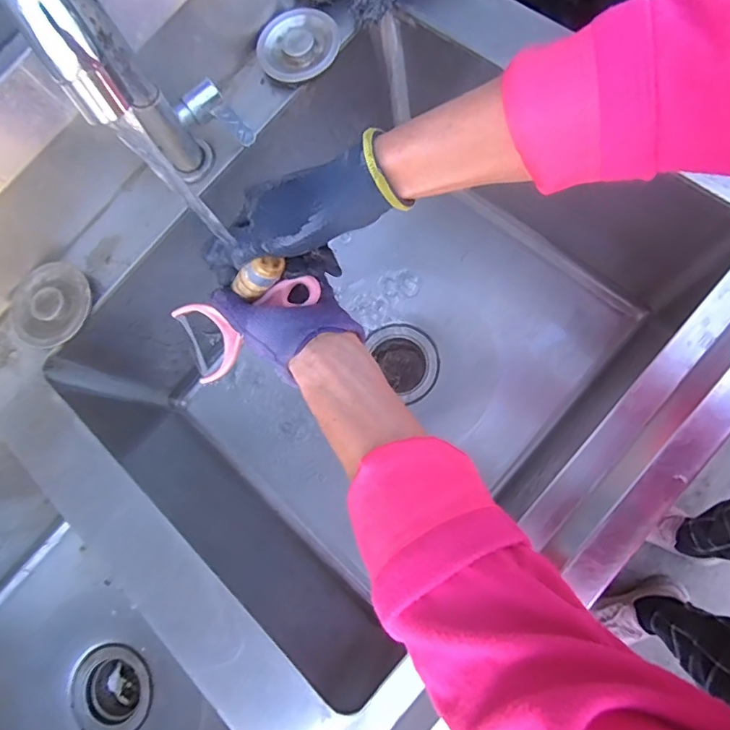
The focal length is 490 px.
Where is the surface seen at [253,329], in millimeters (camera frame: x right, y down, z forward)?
(-82, -26, 364)

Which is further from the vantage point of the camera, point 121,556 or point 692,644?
point 692,644

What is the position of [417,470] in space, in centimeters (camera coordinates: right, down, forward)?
(3.1, 6.1, 28.6)

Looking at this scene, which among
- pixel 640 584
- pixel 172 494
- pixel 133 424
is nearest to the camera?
pixel 172 494

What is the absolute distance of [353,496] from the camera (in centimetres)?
29.2

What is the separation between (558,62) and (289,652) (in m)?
0.43

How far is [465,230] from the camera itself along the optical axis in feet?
2.15

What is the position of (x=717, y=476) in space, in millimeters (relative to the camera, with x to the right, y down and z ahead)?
(742, 235, 1034)

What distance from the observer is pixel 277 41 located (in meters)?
0.50

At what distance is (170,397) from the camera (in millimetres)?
685

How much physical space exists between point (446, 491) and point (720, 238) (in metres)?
0.35

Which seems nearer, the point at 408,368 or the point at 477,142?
the point at 477,142

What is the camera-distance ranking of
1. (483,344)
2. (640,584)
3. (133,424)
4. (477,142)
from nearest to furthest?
(477,142) < (133,424) < (483,344) < (640,584)

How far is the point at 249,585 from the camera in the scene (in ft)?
1.43

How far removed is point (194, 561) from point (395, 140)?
0.35m

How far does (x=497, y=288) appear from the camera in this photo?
669 mm

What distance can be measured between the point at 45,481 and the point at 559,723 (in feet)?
1.50

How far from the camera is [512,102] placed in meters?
0.27

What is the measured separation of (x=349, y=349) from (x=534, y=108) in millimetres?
181

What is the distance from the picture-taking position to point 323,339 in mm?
342

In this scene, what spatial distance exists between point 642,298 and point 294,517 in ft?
1.69

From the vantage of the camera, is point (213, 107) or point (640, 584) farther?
point (640, 584)

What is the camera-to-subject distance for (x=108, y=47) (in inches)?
13.61
